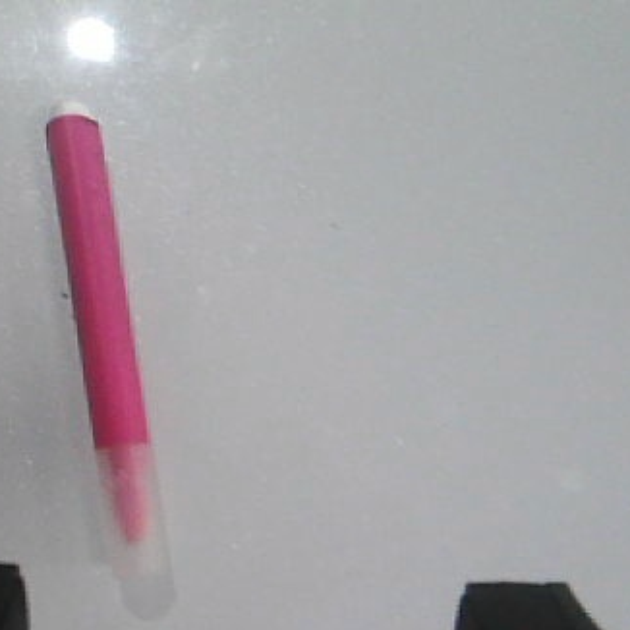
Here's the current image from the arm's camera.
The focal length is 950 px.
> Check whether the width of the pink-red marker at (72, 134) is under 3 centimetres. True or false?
True.
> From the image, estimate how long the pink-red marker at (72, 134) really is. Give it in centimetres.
14.0 centimetres.
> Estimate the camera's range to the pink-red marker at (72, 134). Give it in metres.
0.273 metres.
